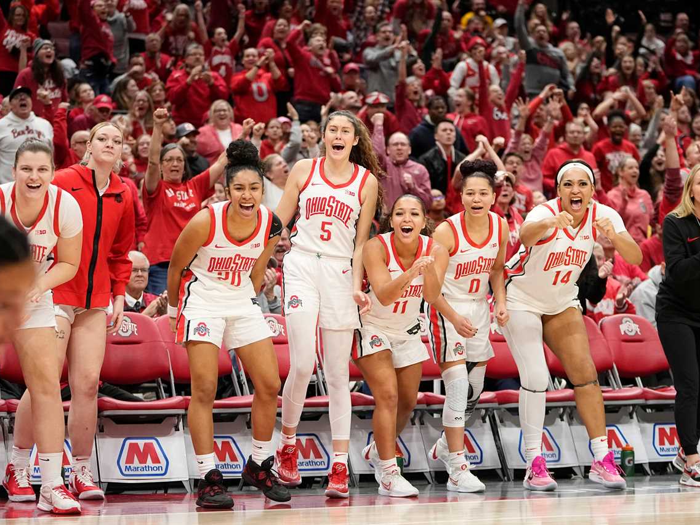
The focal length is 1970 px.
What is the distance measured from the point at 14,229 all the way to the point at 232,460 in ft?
32.7

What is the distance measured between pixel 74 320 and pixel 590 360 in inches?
150

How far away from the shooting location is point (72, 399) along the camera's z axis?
1205cm

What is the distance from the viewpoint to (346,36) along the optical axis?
105 ft

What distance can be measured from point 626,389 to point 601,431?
2159mm

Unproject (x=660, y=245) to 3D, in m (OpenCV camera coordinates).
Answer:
(3.20, -0.17, 20.27)

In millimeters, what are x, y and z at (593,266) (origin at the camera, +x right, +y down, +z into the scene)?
(1924, 34, 15532)

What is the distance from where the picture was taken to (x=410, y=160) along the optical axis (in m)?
20.6

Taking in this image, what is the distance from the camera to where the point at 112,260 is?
42.0ft

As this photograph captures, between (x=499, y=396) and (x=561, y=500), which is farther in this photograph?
(x=499, y=396)

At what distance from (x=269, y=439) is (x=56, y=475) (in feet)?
5.40

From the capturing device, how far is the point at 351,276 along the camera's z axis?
12.8 m

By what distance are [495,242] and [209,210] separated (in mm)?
2632

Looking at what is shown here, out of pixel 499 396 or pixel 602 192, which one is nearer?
pixel 499 396

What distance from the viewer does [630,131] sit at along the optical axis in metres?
28.9

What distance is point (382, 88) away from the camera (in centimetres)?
2789

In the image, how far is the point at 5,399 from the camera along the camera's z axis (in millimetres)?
14039

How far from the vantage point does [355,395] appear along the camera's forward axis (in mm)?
14305

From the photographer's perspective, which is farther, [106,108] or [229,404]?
[106,108]

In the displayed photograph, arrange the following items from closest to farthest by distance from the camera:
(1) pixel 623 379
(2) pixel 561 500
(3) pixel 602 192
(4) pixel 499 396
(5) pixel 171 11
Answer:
(2) pixel 561 500 → (4) pixel 499 396 → (1) pixel 623 379 → (3) pixel 602 192 → (5) pixel 171 11

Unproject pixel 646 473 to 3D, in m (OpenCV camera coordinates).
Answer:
(2.37, 1.69, 15.74)

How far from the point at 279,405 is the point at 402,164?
560 cm

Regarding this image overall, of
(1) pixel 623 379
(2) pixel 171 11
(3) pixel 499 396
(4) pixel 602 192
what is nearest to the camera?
(3) pixel 499 396
